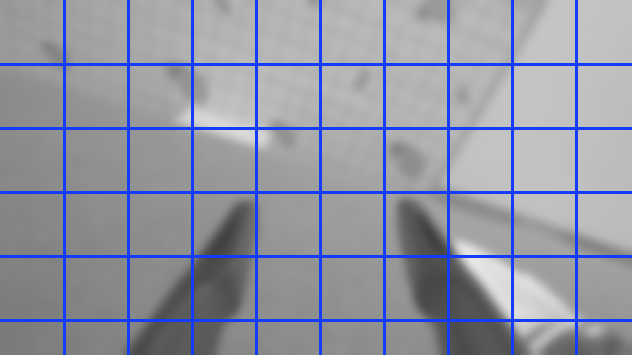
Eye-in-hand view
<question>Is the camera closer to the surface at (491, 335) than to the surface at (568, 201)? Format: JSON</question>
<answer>{"answer": true}</answer>
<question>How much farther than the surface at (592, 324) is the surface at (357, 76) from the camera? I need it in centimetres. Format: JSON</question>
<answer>{"answer_cm": 55.9}</answer>
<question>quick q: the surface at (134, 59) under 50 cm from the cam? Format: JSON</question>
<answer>{"answer": false}</answer>
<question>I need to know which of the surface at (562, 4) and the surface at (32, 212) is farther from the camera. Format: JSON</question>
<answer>{"answer": "surface at (562, 4)"}</answer>
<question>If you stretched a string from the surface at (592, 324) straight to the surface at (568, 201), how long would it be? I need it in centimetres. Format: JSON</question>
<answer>{"answer_cm": 110.4}</answer>
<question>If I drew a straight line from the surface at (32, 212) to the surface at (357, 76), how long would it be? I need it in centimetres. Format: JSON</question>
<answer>{"answer_cm": 72.0}</answer>
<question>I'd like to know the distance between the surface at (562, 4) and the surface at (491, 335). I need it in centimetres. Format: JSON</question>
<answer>{"answer_cm": 112.4}</answer>
